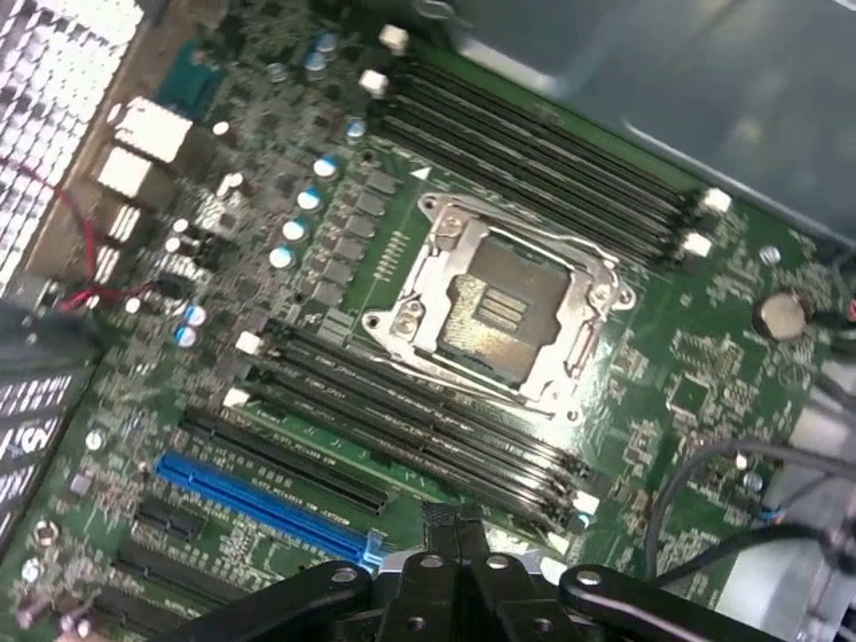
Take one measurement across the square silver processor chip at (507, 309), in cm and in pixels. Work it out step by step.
Actual span ~ 8.5 cm
Opposite edges: (409, 273), (596, 343)
Apparent span = sqrt((596 - 409)**2 + (343 - 273)**2) = 200 px
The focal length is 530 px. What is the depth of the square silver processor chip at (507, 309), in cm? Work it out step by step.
Distance = focal length * actual span / apparent span = 530 * 8.5 / 200 = 22.5 cm
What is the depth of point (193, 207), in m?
0.22
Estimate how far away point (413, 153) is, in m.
0.23
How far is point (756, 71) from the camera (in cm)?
16.3
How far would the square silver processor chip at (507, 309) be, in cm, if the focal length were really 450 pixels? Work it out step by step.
Distance = focal length * actual span / apparent span = 450 * 8.5 / 200 = 19.1 cm
